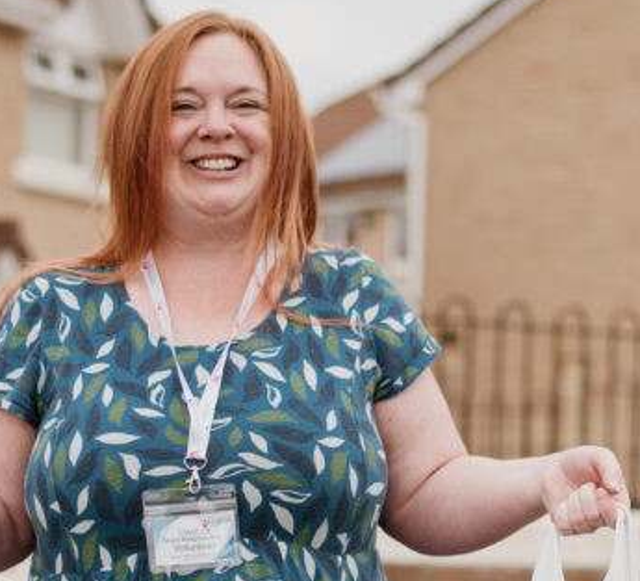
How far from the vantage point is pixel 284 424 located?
2947mm

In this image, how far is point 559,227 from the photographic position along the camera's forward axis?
2354cm

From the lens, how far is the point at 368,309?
318cm

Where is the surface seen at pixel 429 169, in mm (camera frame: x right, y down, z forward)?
(1255, -1383, 24582)

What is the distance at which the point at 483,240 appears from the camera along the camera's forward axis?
24.1m

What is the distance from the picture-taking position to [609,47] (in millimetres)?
23370

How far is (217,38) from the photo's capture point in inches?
125

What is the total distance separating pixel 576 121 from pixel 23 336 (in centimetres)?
2065

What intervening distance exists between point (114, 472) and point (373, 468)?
0.37 meters

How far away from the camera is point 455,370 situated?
22674 mm

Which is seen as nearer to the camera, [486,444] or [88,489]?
[88,489]

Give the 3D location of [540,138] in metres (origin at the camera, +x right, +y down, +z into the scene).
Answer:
(2.43, -1.67, 23.70)

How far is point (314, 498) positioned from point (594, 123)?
20.8m

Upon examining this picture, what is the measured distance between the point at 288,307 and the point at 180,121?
319 millimetres

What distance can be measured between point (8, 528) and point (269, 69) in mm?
794

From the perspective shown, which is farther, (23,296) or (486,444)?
(486,444)

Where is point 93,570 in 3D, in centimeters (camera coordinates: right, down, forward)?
(-32, 40, 297)

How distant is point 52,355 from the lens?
311 cm

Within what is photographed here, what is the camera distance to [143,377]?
3.01 metres

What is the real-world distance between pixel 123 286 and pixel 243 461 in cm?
40
